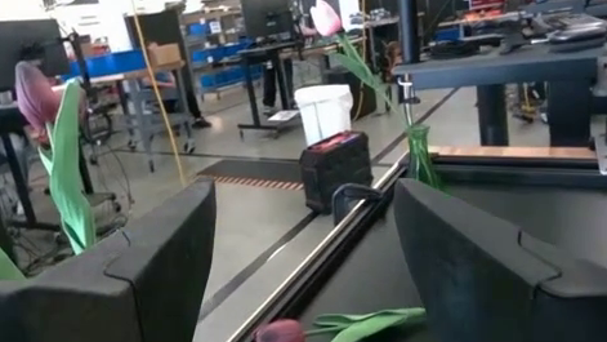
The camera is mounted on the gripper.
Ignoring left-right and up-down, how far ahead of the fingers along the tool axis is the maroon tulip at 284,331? around 19.2 centimeters
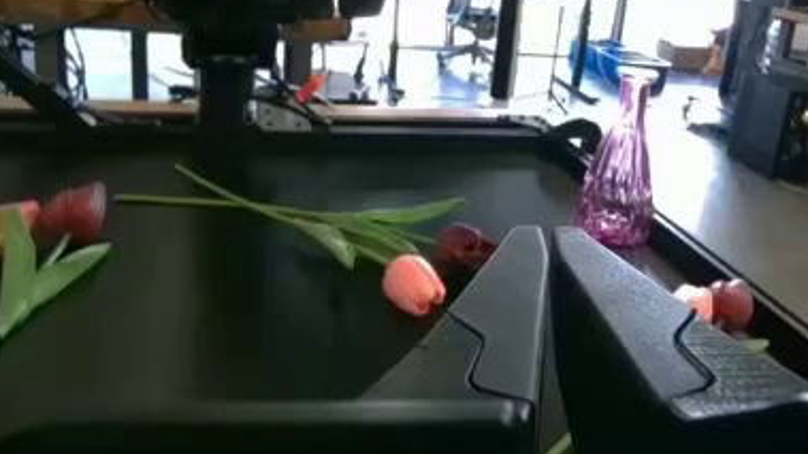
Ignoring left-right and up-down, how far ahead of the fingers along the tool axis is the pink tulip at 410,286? around 28.8 centimeters
